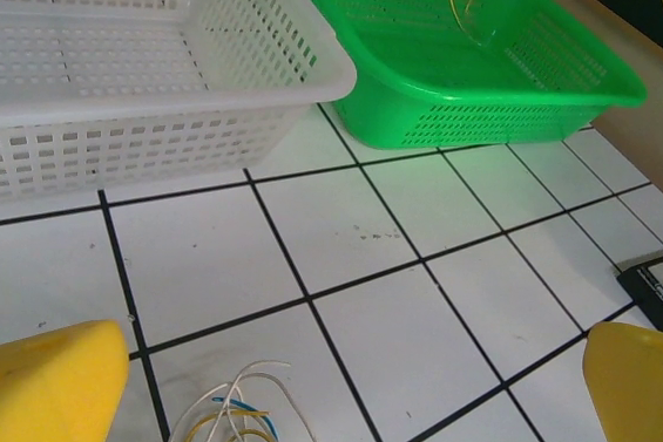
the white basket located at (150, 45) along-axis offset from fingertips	35 centimetres
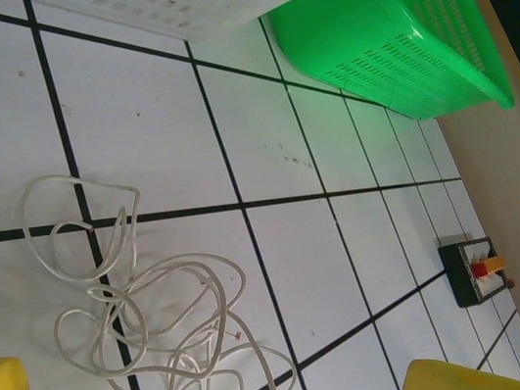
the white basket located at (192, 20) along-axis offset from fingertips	18 centimetres
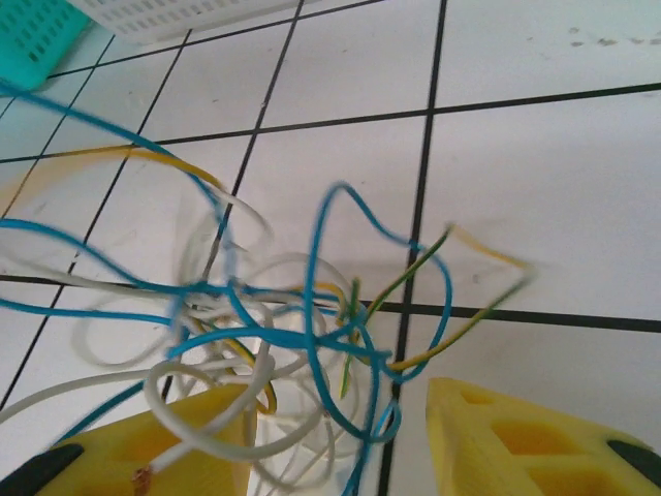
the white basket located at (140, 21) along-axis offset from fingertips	28 centimetres
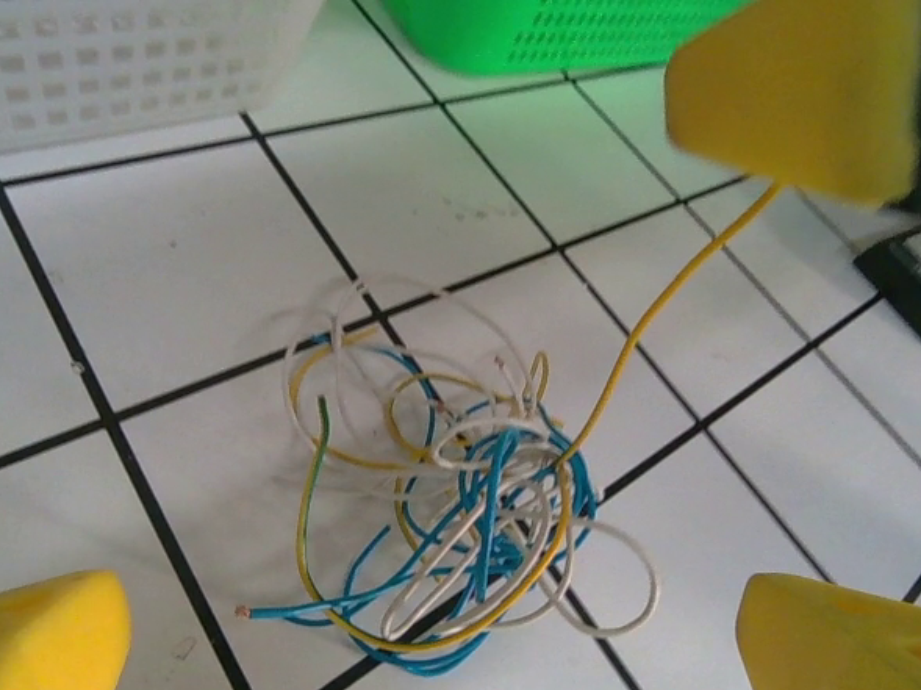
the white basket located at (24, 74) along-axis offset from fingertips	14 centimetres
